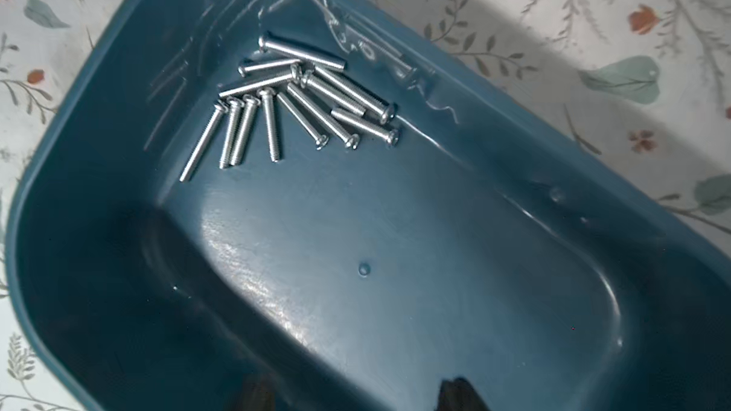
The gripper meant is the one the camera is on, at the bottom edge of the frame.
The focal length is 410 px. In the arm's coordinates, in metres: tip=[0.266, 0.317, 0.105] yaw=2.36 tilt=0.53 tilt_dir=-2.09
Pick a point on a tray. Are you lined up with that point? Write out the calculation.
Tray: at (371, 271)
Spot straight below the gripper: (396, 293)
Error right in the picture ≈ -0.012 m
Error up in the picture ≈ 0.009 m
Picture right, in the arm's axes = (cos(yaw), sin(yaw)) = (cos(2.36), sin(2.36)) = (-0.710, 0.704)
Picture up, in the arm's axes = (-sin(yaw), cos(yaw)) = (-0.704, -0.710)
Move = error right × picture right + error up × picture up = -0.012 × (-0.710, 0.704) + 0.009 × (-0.704, -0.710) = (0.002, -0.015) m
Target = tip + move = (0.266, 0.317) + (0.002, -0.015) = (0.268, 0.302) m
Distance to move = √(0.002² + (-0.015)²) = 0.015 m
Lined up (within 0.02 m)? 0.015 < 0.02, so yes
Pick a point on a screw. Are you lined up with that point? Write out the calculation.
Screw: at (343, 116)
Spot straight below the gripper: (396, 293)
Error right in the picture ≈ -0.025 m
Error up in the picture ≈ 0.079 m
Picture right, in the arm's axes = (cos(yaw), sin(yaw)) = (cos(2.36), sin(2.36)) = (-0.710, 0.704)
Picture up, in the arm's axes = (-sin(yaw), cos(yaw)) = (-0.704, -0.710)
Move = error right × picture right + error up × picture up = -0.025 × (-0.710, 0.704) + 0.079 × (-0.704, -0.710) = (-0.038, -0.074) m
Target = tip + move = (0.266, 0.317) + (-0.038, -0.074) = (0.228, 0.243) m
Distance to move = √((-0.038)² + (-0.074)²) = 0.083 m
Lined up (within 0.02 m)? 0.083 ≥ 0.02, so no
